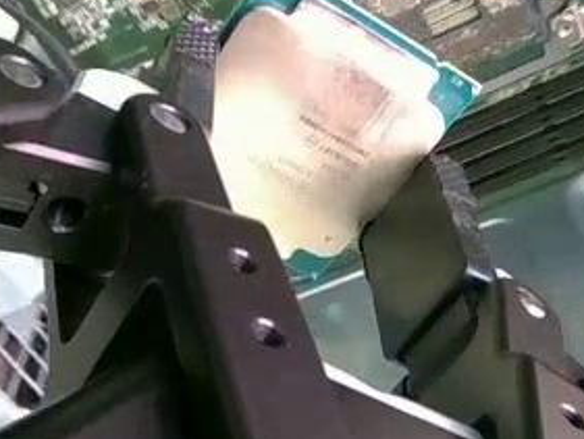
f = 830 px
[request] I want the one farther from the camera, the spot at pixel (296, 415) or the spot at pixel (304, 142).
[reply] the spot at pixel (304, 142)
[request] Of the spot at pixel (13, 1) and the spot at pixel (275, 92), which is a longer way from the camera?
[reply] the spot at pixel (13, 1)
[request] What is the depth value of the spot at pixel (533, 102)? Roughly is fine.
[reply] 13 inches
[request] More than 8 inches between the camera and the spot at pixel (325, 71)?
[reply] no
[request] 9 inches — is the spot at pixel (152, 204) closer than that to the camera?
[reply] yes
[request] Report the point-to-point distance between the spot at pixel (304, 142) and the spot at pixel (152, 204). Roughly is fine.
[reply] 2 inches
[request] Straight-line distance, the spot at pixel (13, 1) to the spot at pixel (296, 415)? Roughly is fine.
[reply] 11 inches
